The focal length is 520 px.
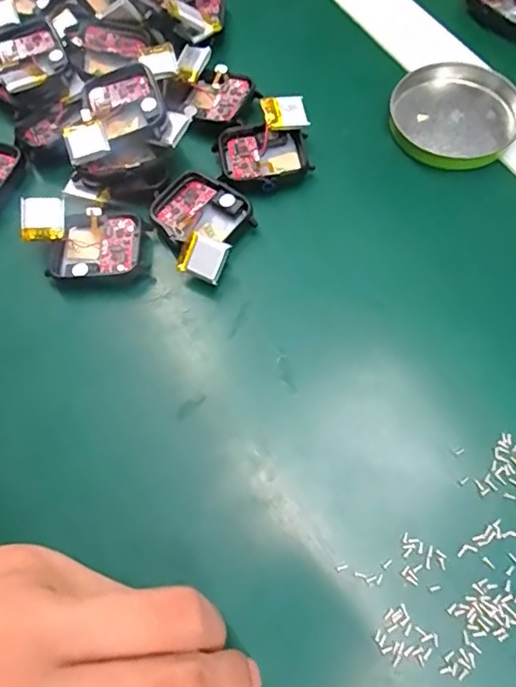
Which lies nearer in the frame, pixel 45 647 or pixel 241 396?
pixel 45 647

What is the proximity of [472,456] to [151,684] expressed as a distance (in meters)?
0.141

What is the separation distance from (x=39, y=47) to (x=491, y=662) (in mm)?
357

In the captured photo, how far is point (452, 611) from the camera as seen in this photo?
18.3cm

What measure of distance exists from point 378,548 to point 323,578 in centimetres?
2.3

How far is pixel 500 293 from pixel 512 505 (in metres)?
0.100

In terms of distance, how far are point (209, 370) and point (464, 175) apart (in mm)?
168

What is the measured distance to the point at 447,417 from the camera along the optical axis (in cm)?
21.3

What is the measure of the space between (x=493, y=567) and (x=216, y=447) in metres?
0.112

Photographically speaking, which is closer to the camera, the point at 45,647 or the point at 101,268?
the point at 45,647

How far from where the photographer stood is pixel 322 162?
0.271 m

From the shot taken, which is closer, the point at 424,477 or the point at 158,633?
the point at 158,633

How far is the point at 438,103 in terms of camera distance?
278mm

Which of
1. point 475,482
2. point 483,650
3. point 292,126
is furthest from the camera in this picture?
point 292,126

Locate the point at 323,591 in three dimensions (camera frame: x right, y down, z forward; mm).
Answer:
(24, 90, 188)

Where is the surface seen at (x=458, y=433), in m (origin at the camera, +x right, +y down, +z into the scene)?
(0.081, 0.037, 0.209)

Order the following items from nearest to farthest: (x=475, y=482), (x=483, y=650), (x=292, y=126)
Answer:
(x=483, y=650) → (x=475, y=482) → (x=292, y=126)

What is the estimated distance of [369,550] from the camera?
0.631 ft

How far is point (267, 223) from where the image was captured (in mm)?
256

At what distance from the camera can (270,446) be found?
0.210 metres

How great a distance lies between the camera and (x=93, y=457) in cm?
21.3

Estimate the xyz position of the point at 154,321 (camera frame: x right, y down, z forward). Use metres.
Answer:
(-0.047, -0.010, 0.237)

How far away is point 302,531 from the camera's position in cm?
19.6
